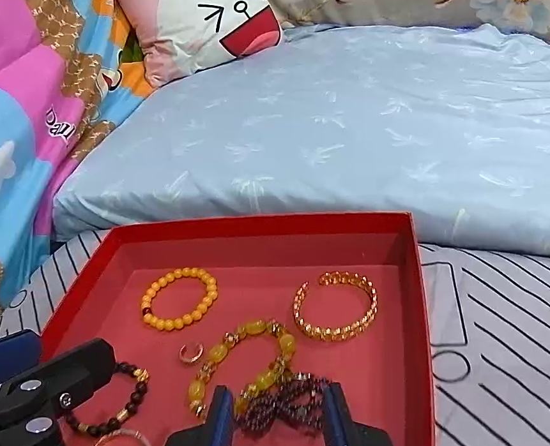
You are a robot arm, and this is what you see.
[request] Report the depth value at the gold cuff at column 336, row 307.
[reply] approximately 26.5 centimetres
[request] What's the distance to the red tray at column 421, row 319 from the camera position?
[reply] approximately 19.5 centimetres
[request] How much is the distance from the gold cuff at column 336, row 307 to the red tray at column 421, row 319?
[reply] approximately 7.8 centimetres
